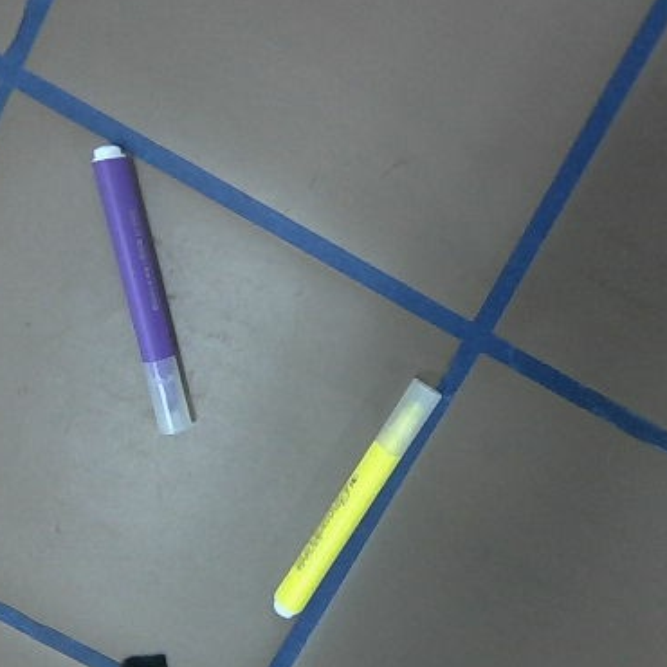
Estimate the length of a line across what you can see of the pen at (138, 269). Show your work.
Real size ≈ 13.3 cm
Edge pixels: (107, 147), (180, 431)
Size in pixels = √((180 − 107)² + (431 − 147)²) = 293 px
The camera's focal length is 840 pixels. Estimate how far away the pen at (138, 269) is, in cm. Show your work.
Distance = focal length × real size / size in pixels = 840 × 13.3 / 293 = 38.1 cm
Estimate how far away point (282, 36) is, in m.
0.368
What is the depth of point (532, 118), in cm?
37.2
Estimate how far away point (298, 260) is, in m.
0.386
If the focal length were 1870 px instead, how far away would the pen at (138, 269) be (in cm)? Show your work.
Distance = focal length × real size / size in pixels = 1870 × 13.3 / 293 = 84.9 cm
